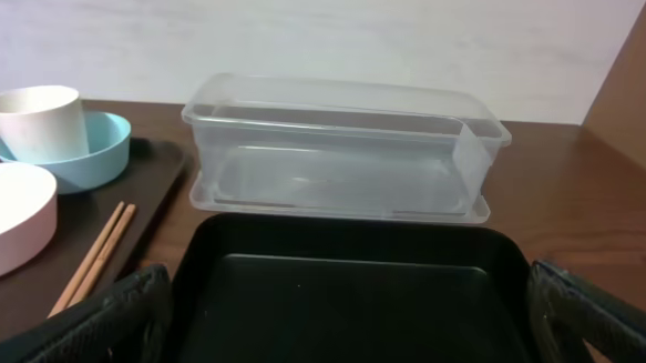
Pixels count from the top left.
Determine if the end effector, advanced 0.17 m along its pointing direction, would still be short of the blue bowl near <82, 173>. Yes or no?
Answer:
Yes.
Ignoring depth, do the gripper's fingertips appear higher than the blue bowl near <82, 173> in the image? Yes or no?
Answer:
No.
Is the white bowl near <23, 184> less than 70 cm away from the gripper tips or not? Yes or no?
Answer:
Yes.
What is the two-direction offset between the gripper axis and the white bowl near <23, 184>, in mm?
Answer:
Left: 287 mm, down: 80 mm.
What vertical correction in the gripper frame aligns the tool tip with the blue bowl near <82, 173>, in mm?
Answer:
Down: 86 mm.
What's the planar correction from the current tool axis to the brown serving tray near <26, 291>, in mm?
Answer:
Left: 237 mm, down: 127 mm.
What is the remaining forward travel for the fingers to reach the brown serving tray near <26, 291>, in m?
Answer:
Around 0.129 m.
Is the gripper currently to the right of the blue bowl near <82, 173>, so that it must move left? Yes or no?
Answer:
Yes.
